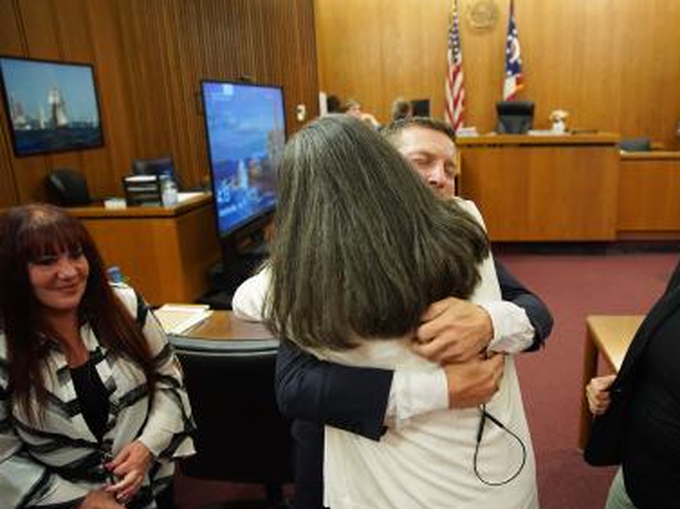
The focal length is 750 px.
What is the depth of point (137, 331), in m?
1.928
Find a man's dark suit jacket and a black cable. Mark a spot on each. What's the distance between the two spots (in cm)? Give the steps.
Man's dark suit jacket: pixel (356, 399), depth ≈ 128.7 cm
Black cable: pixel (478, 446), depth ≈ 136.6 cm
Difference in the image plane ≈ 23.8 cm
Depth difference = 136.6 - 128.7 = 7.9 cm
Total distance = √(difference in the image plane² + depth difference²) = √(23.8² + 7.9²) = 25.1 cm
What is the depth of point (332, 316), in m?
1.266
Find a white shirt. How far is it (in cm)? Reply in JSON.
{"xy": [408, 385], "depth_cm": 129.6}
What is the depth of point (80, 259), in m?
1.864
